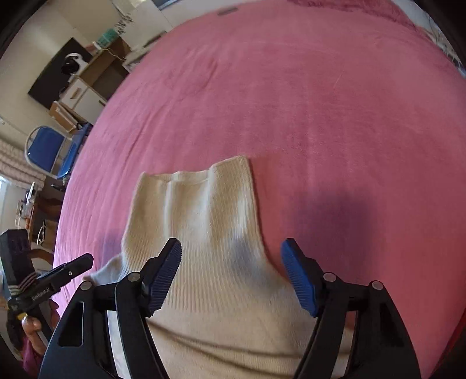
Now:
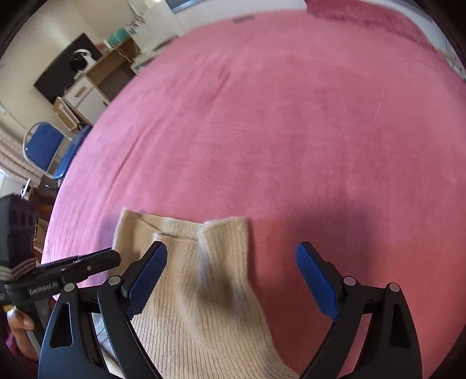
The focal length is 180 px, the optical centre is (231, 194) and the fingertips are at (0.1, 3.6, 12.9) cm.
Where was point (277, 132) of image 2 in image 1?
[255, 104]
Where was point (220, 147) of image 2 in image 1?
[213, 119]
